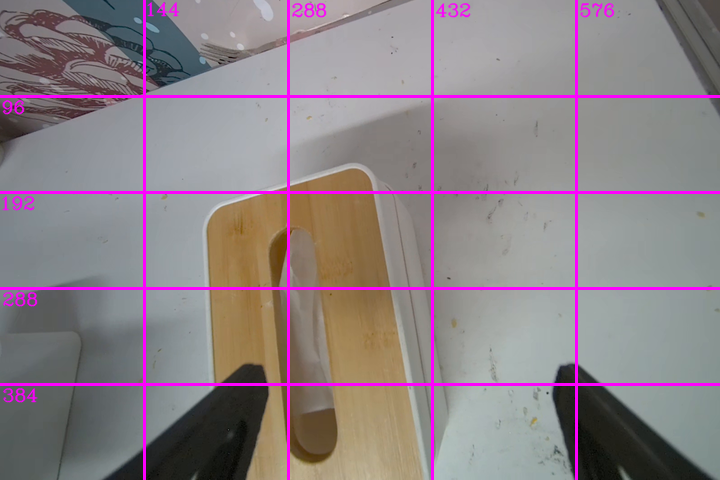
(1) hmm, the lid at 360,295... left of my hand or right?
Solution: Left.
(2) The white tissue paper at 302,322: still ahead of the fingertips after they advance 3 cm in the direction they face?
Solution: Yep.
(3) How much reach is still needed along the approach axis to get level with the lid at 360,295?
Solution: Roughly 7.0 cm.
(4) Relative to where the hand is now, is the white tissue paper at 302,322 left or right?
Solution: Left.
